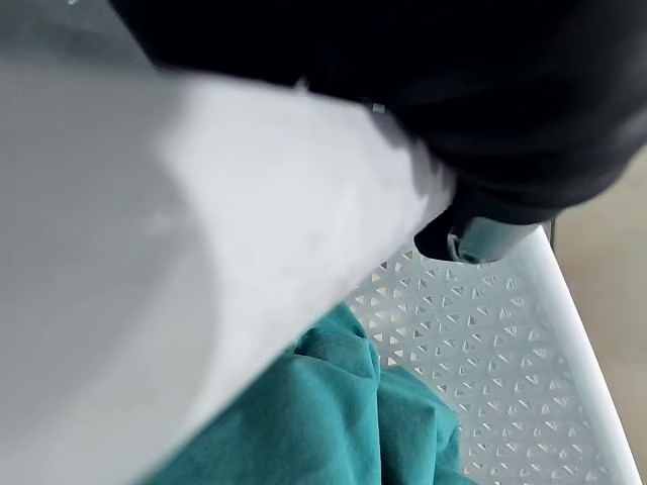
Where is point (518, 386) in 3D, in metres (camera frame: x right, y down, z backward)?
(0.117, 0.083, -0.191)

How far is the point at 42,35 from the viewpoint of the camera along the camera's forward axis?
16.0 cm

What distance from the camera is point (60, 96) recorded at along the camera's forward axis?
1.26 inches

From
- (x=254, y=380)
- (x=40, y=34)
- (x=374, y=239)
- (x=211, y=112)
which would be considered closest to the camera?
(x=211, y=112)

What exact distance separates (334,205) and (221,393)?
3.9 centimetres

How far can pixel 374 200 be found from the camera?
0.193 feet

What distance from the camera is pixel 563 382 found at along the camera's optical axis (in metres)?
0.184

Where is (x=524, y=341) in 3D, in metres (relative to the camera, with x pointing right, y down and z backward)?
(0.120, 0.054, -0.189)

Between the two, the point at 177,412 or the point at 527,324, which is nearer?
the point at 177,412

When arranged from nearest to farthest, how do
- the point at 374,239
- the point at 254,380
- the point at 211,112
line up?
the point at 211,112 < the point at 374,239 < the point at 254,380

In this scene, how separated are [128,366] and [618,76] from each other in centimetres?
8.8

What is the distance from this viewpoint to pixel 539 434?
190mm

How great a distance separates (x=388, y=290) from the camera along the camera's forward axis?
18.4 cm

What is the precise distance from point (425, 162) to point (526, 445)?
217 millimetres

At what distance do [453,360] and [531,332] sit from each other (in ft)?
0.164

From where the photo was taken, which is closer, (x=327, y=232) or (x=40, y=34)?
(x=327, y=232)

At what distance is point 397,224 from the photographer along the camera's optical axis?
2.59 inches

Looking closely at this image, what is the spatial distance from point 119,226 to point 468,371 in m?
0.209

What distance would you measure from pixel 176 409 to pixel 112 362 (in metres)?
0.012

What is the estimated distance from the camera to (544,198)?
0.176ft

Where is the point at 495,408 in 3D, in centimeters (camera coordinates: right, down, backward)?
(10.5, 9.9, -19.4)

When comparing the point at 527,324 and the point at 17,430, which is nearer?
the point at 17,430

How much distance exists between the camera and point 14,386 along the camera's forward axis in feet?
0.106
